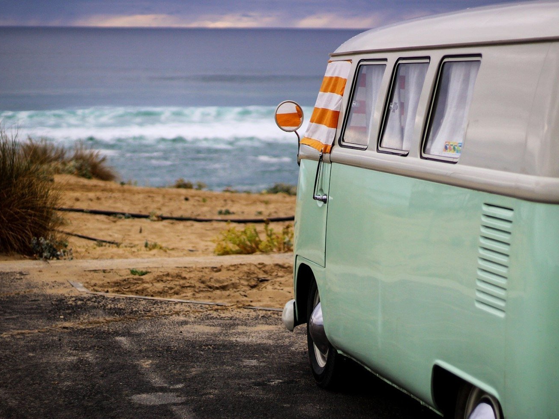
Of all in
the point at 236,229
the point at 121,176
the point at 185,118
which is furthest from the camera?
the point at 185,118

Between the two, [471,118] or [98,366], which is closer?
[471,118]

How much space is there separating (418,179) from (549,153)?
2.94 ft

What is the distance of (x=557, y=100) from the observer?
2805mm

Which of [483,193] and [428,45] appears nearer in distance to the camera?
[483,193]

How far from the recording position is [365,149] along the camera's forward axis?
14.3ft

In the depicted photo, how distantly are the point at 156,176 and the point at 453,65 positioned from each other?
24549 mm

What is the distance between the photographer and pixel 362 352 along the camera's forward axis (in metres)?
4.28

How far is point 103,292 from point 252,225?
5.09 metres

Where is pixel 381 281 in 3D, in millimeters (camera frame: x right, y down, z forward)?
(518, 363, 3970)

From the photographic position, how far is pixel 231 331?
669cm

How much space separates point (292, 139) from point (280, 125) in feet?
114

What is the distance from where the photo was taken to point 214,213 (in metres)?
15.1

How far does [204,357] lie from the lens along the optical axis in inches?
233

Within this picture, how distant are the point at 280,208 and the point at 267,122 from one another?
31.3 m

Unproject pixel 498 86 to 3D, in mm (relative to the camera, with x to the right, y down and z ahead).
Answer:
(880, -496, 3135)

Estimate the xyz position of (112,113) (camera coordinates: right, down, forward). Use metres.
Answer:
(-10.50, -6.03, 49.65)

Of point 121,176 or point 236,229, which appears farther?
point 121,176

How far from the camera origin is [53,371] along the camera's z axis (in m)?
5.54

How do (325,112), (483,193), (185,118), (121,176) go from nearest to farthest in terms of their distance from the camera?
(483,193)
(325,112)
(121,176)
(185,118)

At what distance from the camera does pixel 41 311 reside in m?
7.22

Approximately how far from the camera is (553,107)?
2.81 metres

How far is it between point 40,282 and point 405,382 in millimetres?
5502
